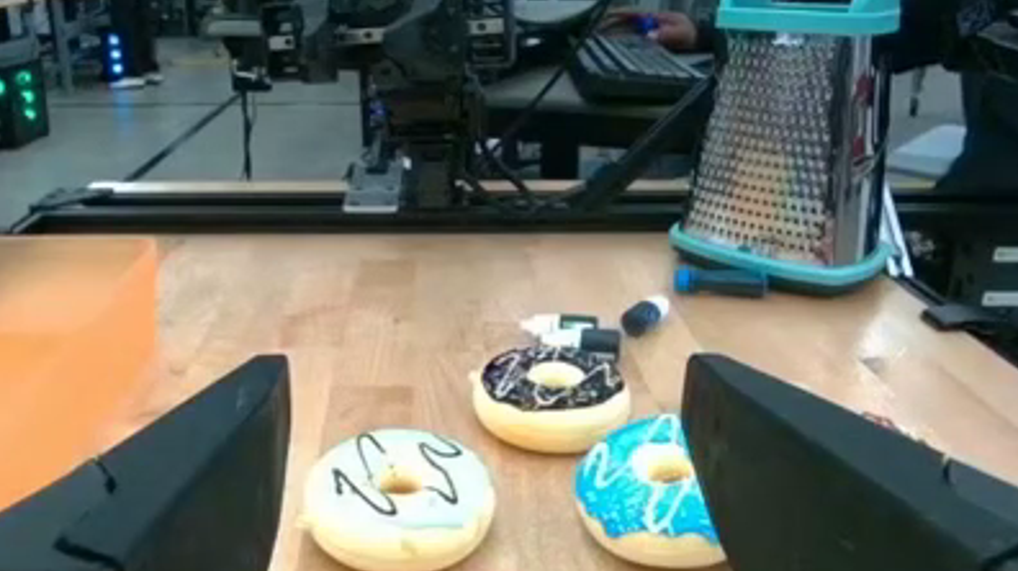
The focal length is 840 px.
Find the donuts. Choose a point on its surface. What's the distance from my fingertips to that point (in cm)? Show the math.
Where the fingertips would meet: at (485, 383), depth: about 11.0 cm
Donuts: at (402, 497), depth: about 35.0 cm
Forward = object depth - fingertip depth = 35.0 - 11.0 = 24.0 cm
Right of the fingertips: about -1.3 cm
Down from the fingertips: about 9.0 cm
Distance = sqrt(forward^2 + right^2 + down^2) = sqrt(24.0^2 + (-1.3)^2 + 9.0^2) = 25.7 cm
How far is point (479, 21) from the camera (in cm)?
57.1
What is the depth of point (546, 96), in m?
1.029
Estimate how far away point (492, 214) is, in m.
0.755
